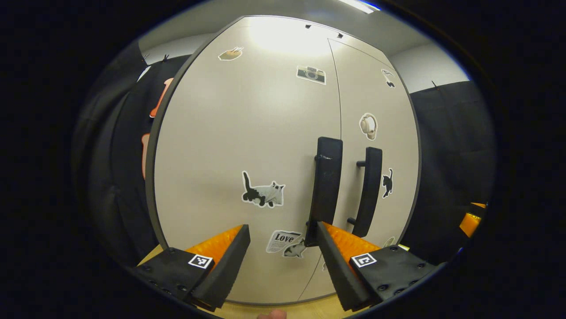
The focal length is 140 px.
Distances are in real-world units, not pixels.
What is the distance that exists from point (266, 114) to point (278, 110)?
0.055ft

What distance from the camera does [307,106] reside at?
186 mm

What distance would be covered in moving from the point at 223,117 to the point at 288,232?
19.5cm

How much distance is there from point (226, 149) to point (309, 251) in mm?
212

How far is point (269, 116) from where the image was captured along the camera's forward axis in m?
0.175

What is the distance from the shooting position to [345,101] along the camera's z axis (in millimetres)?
202

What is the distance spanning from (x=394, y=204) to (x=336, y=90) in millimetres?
290

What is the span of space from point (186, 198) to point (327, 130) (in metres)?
0.222

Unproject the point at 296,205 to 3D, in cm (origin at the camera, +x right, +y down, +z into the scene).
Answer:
(2.0, 6.6, 17.9)

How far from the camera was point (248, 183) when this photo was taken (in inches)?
6.58

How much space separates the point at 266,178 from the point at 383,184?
218 mm

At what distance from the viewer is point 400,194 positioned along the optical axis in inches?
9.12

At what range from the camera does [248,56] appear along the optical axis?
0.557ft

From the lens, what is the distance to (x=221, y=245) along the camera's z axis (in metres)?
0.092

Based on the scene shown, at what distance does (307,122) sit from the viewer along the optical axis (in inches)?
7.30

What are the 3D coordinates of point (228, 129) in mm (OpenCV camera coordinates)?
(-66, -45, 163)

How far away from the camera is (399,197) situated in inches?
9.08

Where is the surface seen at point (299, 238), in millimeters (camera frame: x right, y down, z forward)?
(26, 127, 178)
